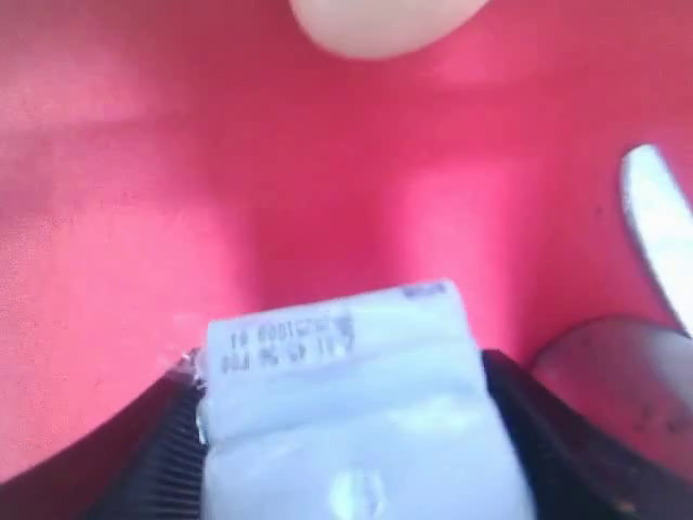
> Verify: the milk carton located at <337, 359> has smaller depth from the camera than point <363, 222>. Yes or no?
Yes
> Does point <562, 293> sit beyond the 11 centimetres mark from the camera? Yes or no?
Yes
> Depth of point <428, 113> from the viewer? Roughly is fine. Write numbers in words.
Fourteen centimetres
